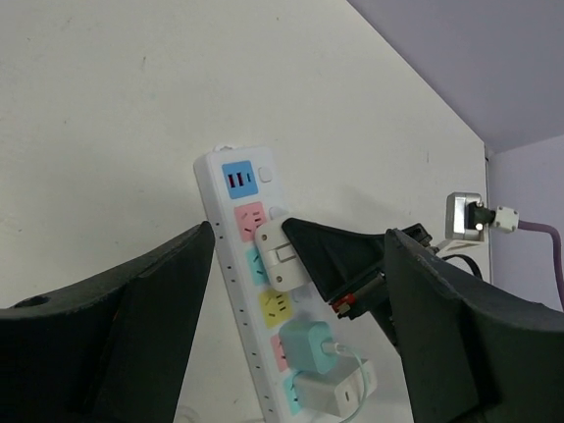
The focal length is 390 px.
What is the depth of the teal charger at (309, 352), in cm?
33.0
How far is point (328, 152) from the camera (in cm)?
51.1
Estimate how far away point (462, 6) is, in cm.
59.8
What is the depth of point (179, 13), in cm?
39.6
